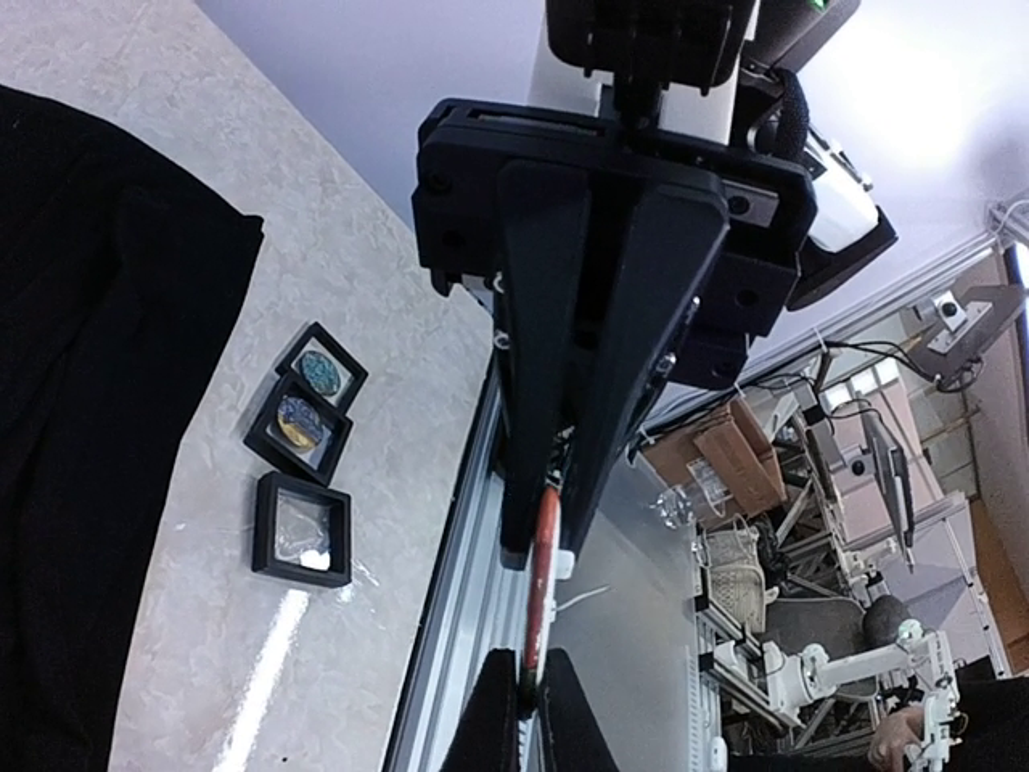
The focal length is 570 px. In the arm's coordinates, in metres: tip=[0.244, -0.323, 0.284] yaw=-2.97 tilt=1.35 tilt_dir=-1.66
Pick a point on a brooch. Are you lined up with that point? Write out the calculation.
Brooch: at (544, 579)
Spot straight below the gripper: (129, 717)
Gap right in the picture ≈ -0.010 m (measured parallel to the ground, though from here the point appears right of the landing spot)
Gap up in the picture ≈ 0.011 m
Picture right, in the arm's axes = (cos(yaw), sin(yaw)) = (cos(-2.97), sin(-2.97)) = (-0.985, -0.171)
Picture up, in the arm's axes = (-sin(yaw), cos(yaw)) = (0.171, -0.985)
Move = gap right × picture right + gap up × picture up = -0.010 × (-0.985, -0.171) + 0.011 × (0.171, -0.985) = (0.012, -0.009) m
New position = tip + move = (0.244, -0.323) + (0.012, -0.009) = (0.256, -0.332) m
Length of the move = √(0.012² + (-0.009)²) = 0.015 m
Lined up (within 0.02 m)? 0.015 < 0.02, so yes
